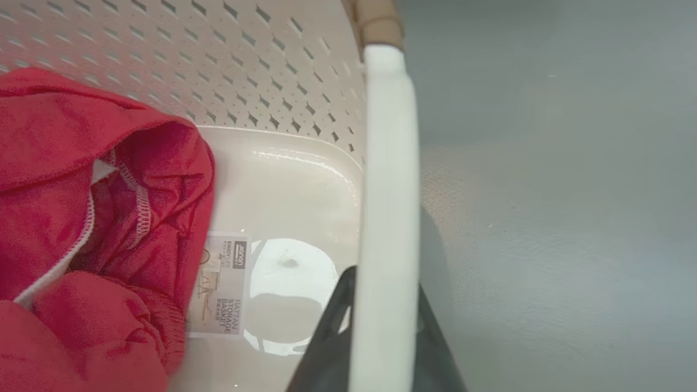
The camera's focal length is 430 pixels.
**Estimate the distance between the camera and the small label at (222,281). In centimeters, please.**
21.8

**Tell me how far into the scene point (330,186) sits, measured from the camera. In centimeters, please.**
22.5

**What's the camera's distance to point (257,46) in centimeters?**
18.6

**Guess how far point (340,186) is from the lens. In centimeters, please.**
22.4

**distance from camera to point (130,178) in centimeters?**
20.9

